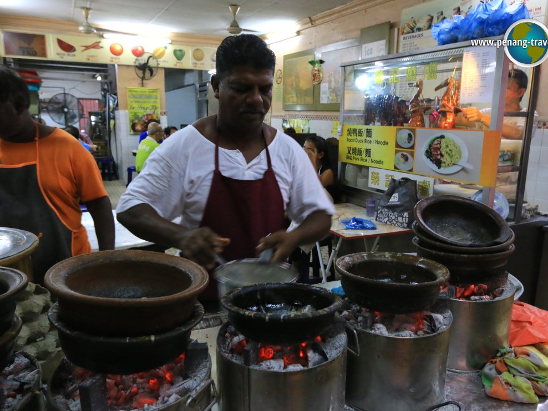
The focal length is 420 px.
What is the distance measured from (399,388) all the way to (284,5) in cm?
687

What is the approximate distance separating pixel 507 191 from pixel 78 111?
11365 mm

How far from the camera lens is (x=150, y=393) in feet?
3.35

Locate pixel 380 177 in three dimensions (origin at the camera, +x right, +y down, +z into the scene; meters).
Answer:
(1.10, -0.29, 4.30)

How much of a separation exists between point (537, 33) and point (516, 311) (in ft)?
9.31

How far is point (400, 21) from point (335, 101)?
1656mm

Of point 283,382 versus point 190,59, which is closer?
point 283,382

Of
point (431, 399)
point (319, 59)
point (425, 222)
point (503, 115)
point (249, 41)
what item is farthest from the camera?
point (319, 59)

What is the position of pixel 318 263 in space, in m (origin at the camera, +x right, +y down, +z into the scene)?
(0.49, 0.64, 4.67)

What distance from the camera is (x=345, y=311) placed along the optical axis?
57.1 inches

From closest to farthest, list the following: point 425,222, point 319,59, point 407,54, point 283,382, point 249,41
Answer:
1. point 283,382
2. point 249,41
3. point 425,222
4. point 407,54
5. point 319,59

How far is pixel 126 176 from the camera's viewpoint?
10792 mm

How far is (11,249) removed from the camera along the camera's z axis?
141 centimetres

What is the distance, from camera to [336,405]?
1130 millimetres

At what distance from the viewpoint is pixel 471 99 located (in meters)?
3.28

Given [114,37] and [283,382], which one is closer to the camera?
[283,382]

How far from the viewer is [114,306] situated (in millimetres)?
845

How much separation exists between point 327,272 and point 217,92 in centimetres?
293

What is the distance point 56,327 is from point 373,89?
13.4 ft

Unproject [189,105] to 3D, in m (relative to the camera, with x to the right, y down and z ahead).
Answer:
(-2.70, -3.20, 13.60)

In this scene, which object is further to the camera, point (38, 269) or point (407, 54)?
point (407, 54)

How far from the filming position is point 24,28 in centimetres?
863

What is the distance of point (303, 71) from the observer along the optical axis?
7.79 meters
